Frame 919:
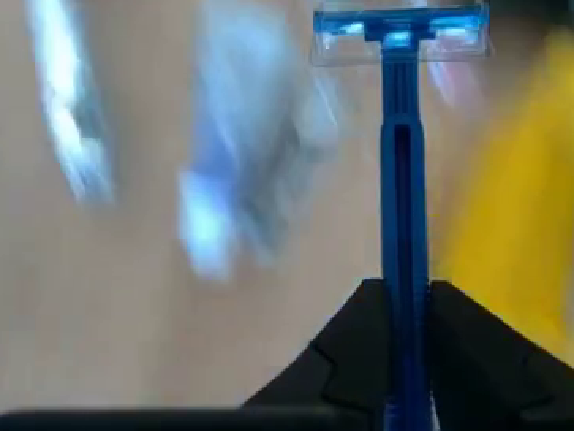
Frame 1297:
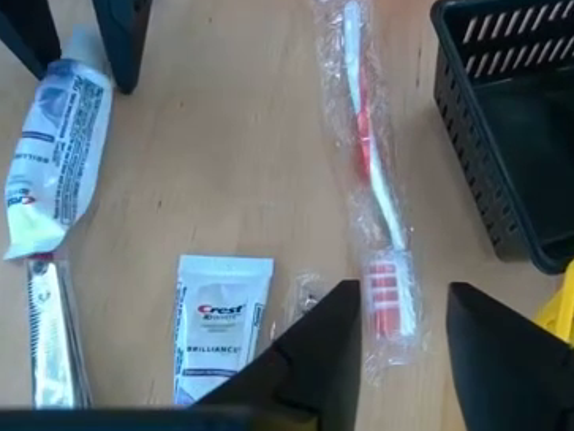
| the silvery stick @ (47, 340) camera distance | 19.5cm |
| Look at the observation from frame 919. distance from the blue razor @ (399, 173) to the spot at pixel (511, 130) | 17.6cm |
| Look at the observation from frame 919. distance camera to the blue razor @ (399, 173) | 9.8cm |
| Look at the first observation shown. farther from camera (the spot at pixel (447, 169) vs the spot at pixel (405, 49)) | the spot at pixel (447, 169) |
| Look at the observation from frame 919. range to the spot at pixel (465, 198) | 23.7cm |
